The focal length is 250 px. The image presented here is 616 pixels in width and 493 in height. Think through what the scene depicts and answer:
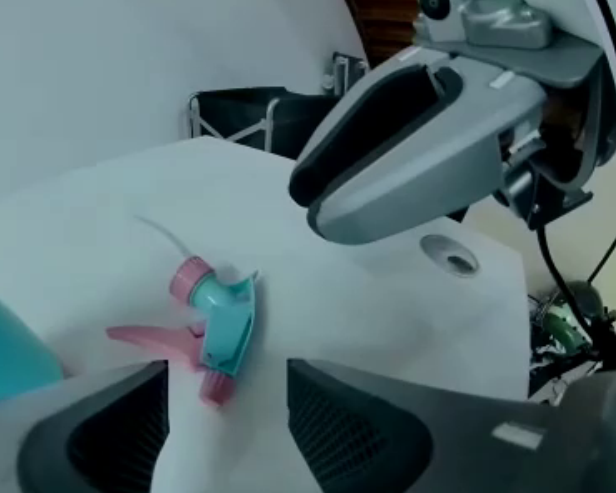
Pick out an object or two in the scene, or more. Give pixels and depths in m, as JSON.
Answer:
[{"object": "small round fitting", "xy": [457, 258], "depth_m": 0.265}]

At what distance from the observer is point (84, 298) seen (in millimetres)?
132

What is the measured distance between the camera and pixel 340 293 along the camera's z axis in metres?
0.195

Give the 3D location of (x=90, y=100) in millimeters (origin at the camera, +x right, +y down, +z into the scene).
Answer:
(-801, -587, 644)

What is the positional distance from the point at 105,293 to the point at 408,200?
19.2cm

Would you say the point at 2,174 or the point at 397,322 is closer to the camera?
the point at 397,322

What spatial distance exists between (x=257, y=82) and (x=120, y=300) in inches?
63.93

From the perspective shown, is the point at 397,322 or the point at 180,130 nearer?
the point at 397,322

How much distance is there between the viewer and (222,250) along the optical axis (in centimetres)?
20.5

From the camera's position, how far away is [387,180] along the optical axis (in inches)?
3.15

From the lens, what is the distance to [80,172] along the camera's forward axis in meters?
0.294

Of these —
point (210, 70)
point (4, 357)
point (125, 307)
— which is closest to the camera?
point (4, 357)

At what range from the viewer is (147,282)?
6.28 inches

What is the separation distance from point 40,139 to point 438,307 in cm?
119.4

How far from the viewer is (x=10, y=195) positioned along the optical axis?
0.695 ft

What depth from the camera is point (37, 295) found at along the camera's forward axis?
118 millimetres

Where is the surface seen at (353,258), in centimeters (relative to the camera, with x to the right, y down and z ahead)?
(4.1, 1.1, 23.1)

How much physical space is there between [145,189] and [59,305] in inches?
7.80
